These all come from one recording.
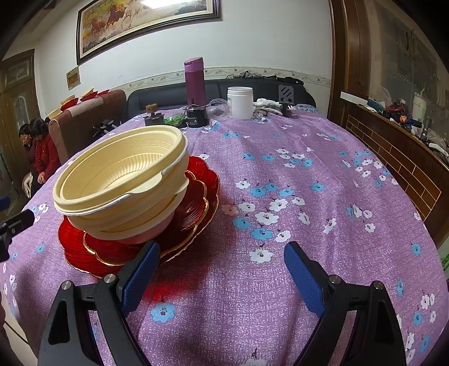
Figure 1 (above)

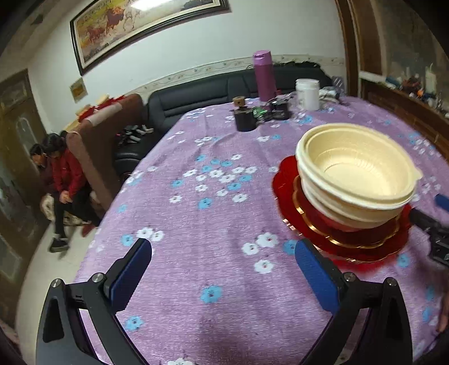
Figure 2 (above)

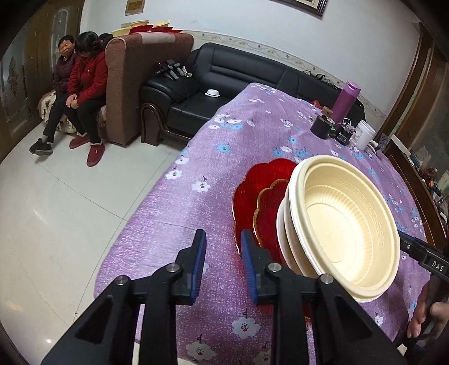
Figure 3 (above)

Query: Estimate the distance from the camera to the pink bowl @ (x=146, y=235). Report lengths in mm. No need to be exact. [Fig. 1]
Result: about 136 mm
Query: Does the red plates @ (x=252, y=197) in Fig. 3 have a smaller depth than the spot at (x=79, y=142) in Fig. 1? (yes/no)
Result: yes
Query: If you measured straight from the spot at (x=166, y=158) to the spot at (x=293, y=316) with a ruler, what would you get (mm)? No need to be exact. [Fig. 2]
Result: about 382 mm
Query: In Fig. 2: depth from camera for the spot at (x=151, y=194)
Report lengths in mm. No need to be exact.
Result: about 299 mm
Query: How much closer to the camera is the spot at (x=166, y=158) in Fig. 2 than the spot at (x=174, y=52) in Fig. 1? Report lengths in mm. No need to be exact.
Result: 892 mm
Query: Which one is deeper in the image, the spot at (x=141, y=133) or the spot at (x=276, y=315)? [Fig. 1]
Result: the spot at (x=141, y=133)
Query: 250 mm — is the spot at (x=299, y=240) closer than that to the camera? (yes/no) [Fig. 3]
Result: yes
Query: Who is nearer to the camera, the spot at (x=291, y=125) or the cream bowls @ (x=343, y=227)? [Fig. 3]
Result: the cream bowls @ (x=343, y=227)
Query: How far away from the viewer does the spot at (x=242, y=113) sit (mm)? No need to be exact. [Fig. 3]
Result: about 366 mm
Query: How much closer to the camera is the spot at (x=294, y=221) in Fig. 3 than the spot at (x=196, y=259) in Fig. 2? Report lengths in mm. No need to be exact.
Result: 87 mm
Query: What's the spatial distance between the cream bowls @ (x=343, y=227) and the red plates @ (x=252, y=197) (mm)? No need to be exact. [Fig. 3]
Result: about 114 mm
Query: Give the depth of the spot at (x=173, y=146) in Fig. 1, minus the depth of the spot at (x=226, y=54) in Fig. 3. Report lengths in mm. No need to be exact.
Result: -1080 mm
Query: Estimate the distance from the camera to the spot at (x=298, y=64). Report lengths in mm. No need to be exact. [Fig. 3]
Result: about 1270 mm
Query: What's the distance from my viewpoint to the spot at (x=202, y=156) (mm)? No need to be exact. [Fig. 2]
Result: about 379 mm
